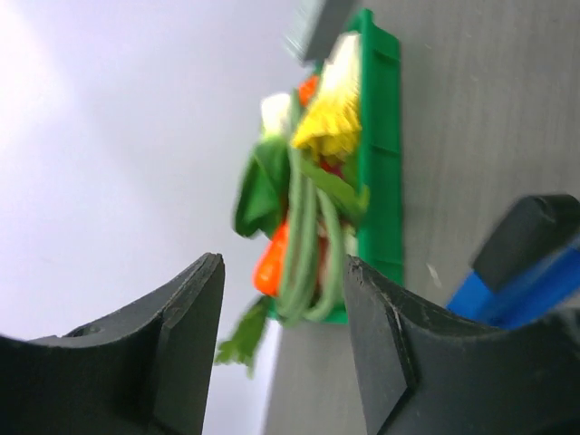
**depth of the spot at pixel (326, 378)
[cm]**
46.4

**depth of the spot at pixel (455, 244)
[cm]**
31.2

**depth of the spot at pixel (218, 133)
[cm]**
60.1

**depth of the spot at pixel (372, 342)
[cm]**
10.2

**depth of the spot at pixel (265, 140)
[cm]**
48.8

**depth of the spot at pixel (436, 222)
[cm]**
33.9

